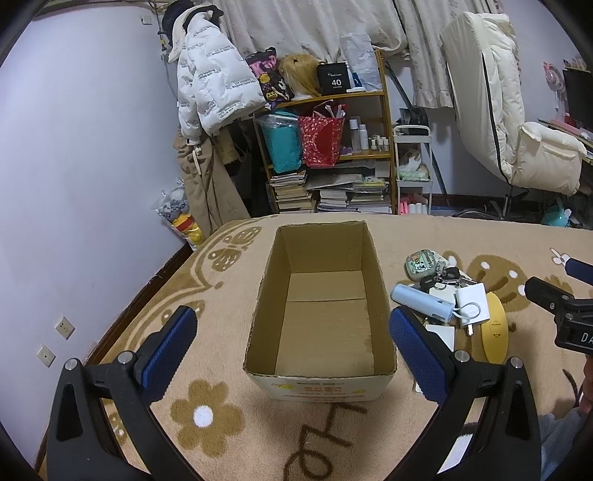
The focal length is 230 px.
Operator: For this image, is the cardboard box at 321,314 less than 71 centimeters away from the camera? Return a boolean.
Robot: true
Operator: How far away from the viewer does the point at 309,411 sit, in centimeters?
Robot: Its depth is about 22.9 centimeters.
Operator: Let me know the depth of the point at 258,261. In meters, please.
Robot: About 0.510 meters.
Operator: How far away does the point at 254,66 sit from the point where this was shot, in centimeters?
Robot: I'd estimate 84.1 centimeters.
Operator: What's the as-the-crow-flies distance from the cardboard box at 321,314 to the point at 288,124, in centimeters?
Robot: Straight line: 94.2 centimeters.
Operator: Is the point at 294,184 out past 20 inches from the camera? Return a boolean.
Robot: true
